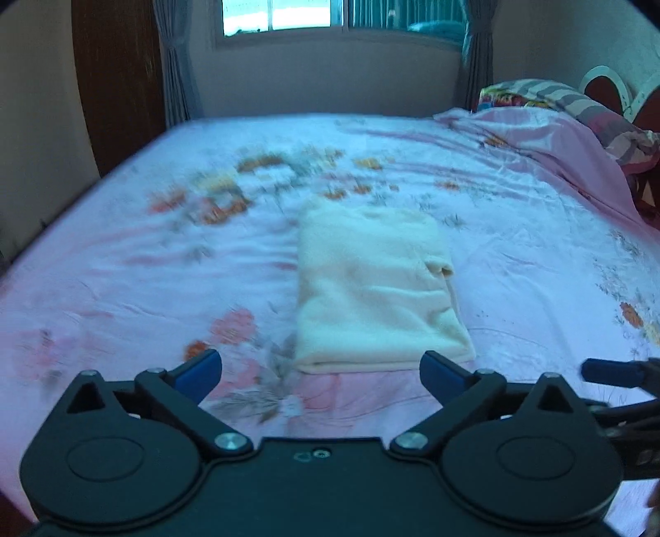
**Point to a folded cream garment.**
column 373, row 285

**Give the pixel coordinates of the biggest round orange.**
I can't tell, because I don't see any biggest round orange.

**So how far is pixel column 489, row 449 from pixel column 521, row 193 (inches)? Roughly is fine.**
roughly 29in

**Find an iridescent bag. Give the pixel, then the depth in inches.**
This image doesn't seem to have an iridescent bag in it.

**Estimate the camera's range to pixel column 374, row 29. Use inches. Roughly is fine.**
roughly 55in

